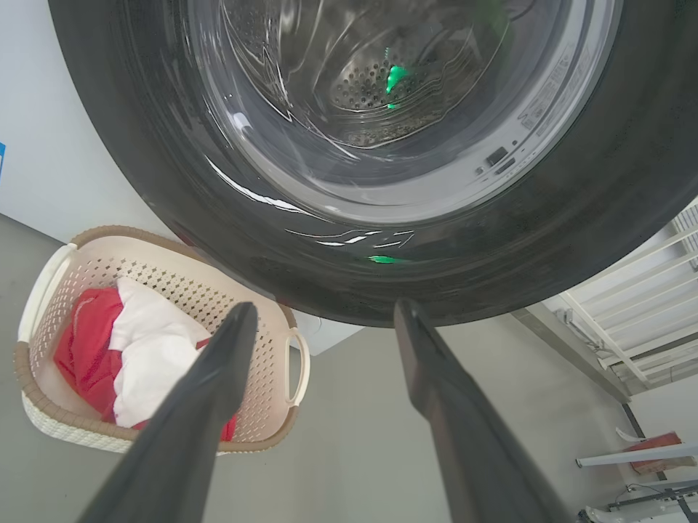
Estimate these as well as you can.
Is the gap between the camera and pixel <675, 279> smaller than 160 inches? Yes
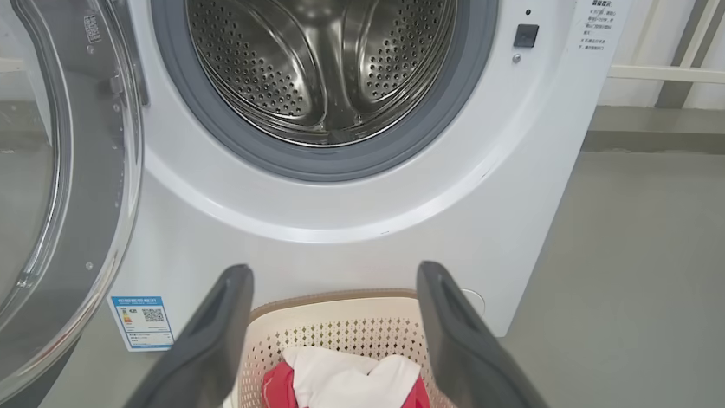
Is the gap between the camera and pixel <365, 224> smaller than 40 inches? Yes
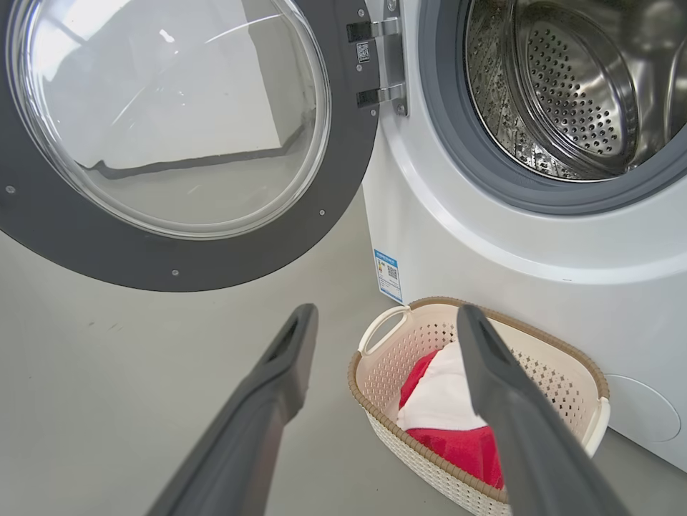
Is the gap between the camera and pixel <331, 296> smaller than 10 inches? No
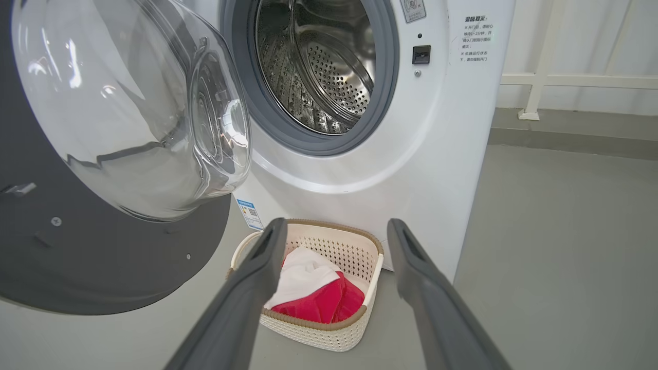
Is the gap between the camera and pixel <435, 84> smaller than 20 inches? Yes
